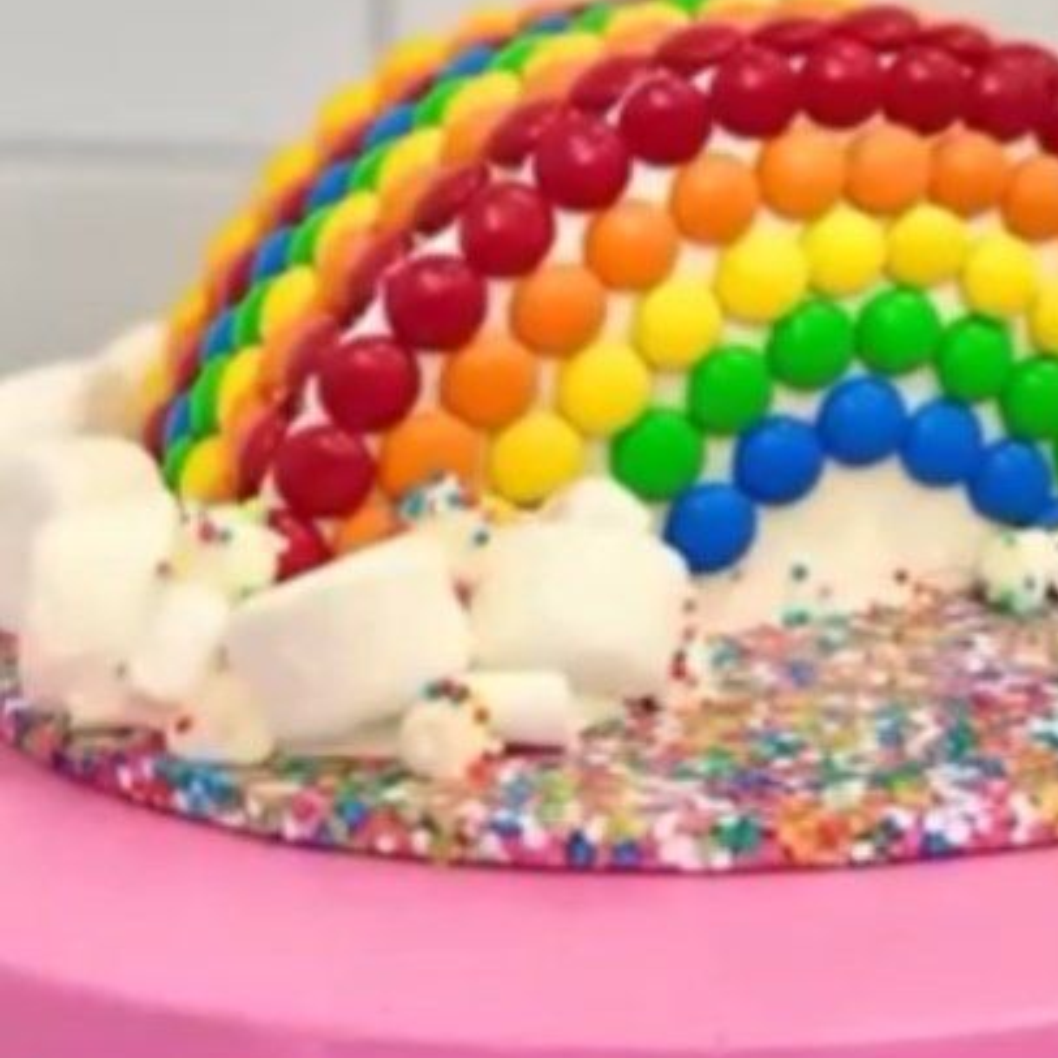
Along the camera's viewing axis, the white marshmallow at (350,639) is 80.8 centimetres out.
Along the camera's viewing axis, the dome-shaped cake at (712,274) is 87.1 centimetres out.
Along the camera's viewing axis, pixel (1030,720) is 83.6 centimetres out.
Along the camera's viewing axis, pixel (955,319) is 88.9 centimetres out.
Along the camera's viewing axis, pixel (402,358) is 85.3 centimetres out.
